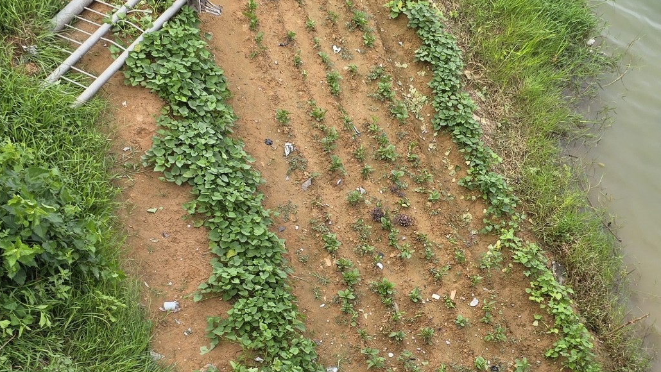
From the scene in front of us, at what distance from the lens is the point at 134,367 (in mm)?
6241

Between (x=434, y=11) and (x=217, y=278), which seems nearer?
(x=217, y=278)

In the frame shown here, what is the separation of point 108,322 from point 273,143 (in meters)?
2.50

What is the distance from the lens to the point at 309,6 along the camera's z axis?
31.0 ft

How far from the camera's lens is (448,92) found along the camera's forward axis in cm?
908

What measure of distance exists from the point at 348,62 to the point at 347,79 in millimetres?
246

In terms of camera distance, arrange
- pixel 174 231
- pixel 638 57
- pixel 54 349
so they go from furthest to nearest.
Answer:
pixel 638 57
pixel 174 231
pixel 54 349

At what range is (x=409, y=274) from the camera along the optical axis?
25.1 ft

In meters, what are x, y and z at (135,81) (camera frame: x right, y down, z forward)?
(-1.66, -0.88, 7.95)

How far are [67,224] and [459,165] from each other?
3901mm

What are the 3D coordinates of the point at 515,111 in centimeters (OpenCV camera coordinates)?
(207, -83, 936)

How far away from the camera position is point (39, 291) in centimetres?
626

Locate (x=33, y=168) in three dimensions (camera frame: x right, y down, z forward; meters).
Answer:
(-2.10, -0.09, 6.62)

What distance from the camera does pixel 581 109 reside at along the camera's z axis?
32.6 feet

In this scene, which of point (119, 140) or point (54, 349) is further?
point (119, 140)

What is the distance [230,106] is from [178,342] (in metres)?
2.56

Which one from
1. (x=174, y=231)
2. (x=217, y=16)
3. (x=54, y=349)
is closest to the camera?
(x=54, y=349)

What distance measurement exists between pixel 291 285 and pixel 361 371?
0.94 m

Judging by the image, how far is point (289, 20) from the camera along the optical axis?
9.22 m

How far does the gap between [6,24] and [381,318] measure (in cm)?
410

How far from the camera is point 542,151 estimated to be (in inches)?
356

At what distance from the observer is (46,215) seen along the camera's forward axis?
20.5 feet
